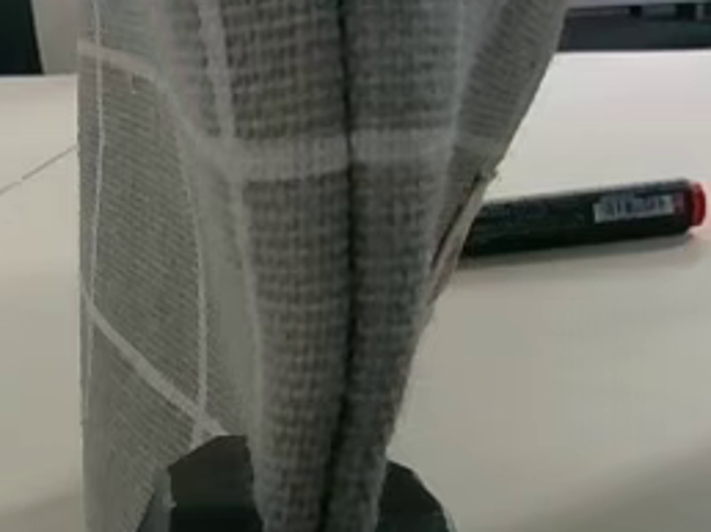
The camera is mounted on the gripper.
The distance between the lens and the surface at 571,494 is 238 millimeters.
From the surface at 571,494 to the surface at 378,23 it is 188 millimeters.
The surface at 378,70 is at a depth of 67 millimeters.
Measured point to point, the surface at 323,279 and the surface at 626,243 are 322 millimeters apart.
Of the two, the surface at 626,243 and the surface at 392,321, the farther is the surface at 626,243.
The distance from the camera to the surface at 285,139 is 67 millimeters.
